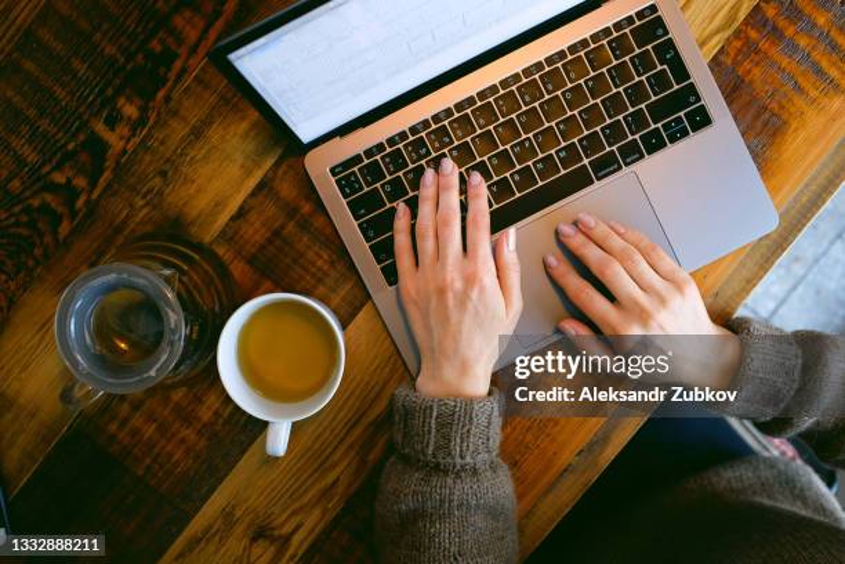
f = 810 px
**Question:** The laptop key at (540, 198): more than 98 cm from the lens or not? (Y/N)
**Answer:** N.

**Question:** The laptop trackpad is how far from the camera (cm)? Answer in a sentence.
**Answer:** The camera sees the laptop trackpad at a depth of 62.9 cm.

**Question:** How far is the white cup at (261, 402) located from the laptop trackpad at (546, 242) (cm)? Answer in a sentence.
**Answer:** The estimated distance from the laptop trackpad at (546, 242) to the white cup at (261, 402) is 24.6 cm.

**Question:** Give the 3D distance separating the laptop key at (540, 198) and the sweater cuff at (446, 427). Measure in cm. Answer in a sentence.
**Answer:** The Euclidean distance from the laptop key at (540, 198) to the sweater cuff at (446, 427) measures 18.7 cm.

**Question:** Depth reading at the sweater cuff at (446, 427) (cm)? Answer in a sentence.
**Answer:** From the viewpoint of this photo, the sweater cuff at (446, 427) is 60.7 cm away.

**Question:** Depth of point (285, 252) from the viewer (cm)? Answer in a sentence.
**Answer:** Point (285, 252) appears at a camera distance of 63.4 cm.

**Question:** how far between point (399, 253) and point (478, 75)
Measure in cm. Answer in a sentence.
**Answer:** The distance separating point (399, 253) and point (478, 75) is roughly 14.5 cm.

